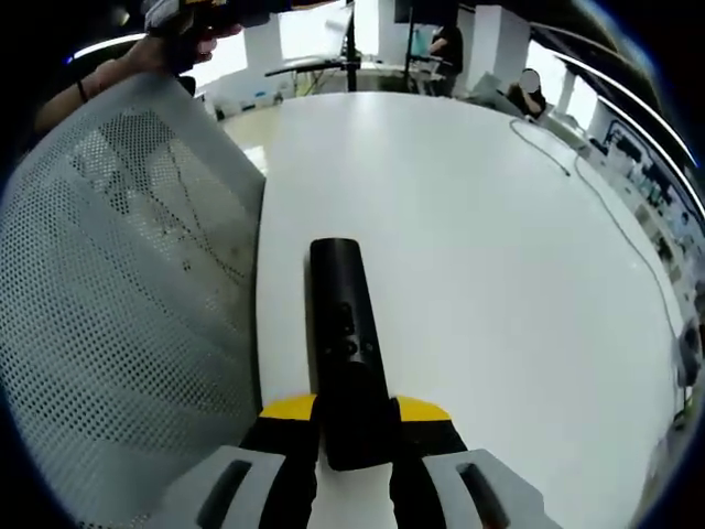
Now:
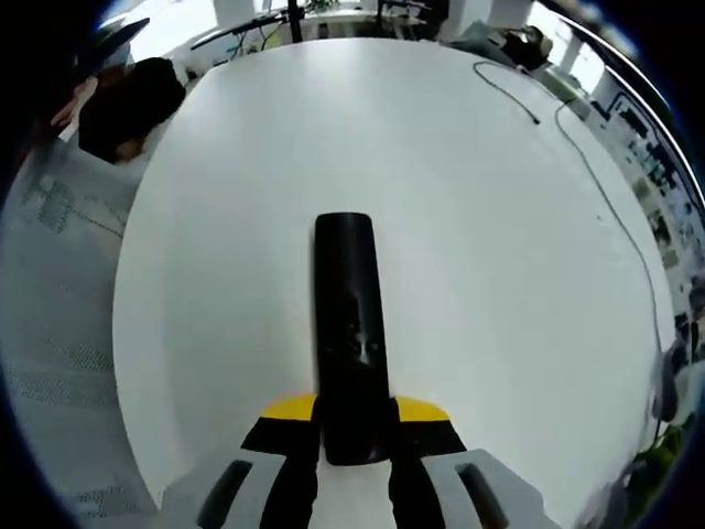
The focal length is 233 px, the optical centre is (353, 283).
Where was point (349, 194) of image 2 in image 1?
[502, 221]
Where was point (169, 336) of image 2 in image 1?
[386, 320]
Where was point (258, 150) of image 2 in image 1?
[416, 176]
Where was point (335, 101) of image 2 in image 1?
[450, 152]
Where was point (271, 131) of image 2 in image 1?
[417, 164]
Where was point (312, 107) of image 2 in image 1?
[436, 153]
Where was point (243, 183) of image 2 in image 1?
[421, 199]
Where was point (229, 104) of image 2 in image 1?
[347, 132]
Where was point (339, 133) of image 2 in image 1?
[471, 178]
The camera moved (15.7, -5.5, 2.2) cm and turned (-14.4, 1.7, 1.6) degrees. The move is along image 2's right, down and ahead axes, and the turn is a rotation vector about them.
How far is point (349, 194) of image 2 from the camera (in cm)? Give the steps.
In image 1: (502, 221)
Lens distortion: too large to triangulate
Depth by eye ≈ 16.8 cm
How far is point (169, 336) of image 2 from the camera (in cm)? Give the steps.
In image 1: (386, 320)
Lens distortion: too large to triangulate
Depth by eye ≈ 13.2 cm
